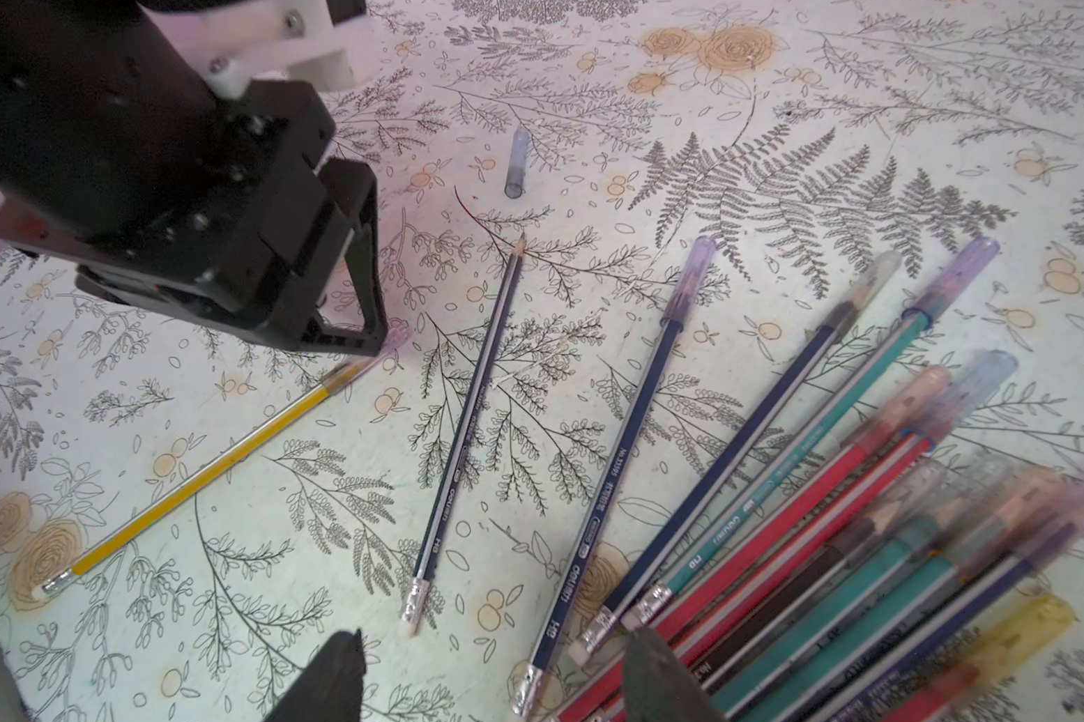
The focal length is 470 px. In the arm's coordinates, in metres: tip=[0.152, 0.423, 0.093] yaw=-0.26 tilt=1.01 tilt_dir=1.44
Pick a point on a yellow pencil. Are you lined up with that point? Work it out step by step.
Yellow pencil: pixel (337, 380)
Going straight down, the gripper lands at: (536, 674)
Error right in the image ~ -0.094 m
Error up in the image ~ 0.119 m
Image right, in the arm's axes = (cos(yaw), sin(yaw)) = (cos(-0.26), sin(-0.26)) = (0.966, -0.257)
Image up, in the arm's axes = (-sin(yaw), cos(yaw)) = (0.257, 0.966)
Move = error right * image right + error up * image up = -0.094 * (0.966, -0.257) + 0.119 * (0.257, 0.966) = (-0.060, 0.139) m
New position = tip + move = (0.152, 0.423) + (-0.060, 0.139) = (0.092, 0.562) m
Length of the move = sqrt((-0.060)**2 + 0.139**2) = 0.151 m
Lined up (within 0.02 m)? 0.151 >= 0.02, so no
